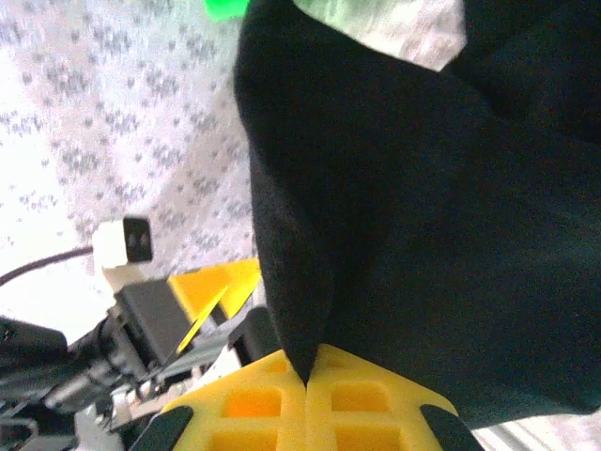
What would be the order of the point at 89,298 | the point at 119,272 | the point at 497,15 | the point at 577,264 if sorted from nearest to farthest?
the point at 577,264 → the point at 497,15 → the point at 119,272 → the point at 89,298

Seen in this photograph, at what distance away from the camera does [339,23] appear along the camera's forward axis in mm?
427

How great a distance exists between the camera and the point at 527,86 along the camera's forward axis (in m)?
0.216

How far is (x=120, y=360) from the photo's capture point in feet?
0.958

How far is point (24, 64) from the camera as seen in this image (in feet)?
1.581

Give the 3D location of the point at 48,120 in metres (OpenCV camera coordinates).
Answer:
(-0.361, -0.150, 0.517)

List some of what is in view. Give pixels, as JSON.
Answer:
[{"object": "black cloth", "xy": [413, 216]}]

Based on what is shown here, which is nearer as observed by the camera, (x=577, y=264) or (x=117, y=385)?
(x=577, y=264)

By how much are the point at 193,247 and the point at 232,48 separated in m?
0.363

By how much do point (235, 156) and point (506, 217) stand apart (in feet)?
1.816

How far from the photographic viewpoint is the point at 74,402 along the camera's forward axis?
0.305 metres

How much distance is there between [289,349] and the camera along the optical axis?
8.3cm

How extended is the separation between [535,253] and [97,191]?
601mm

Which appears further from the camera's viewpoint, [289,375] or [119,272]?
[119,272]

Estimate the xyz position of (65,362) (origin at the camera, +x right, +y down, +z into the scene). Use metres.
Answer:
(-0.189, 0.109, 0.289)

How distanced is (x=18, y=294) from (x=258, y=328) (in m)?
0.424

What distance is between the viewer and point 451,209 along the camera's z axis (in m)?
0.185

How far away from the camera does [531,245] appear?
190 millimetres
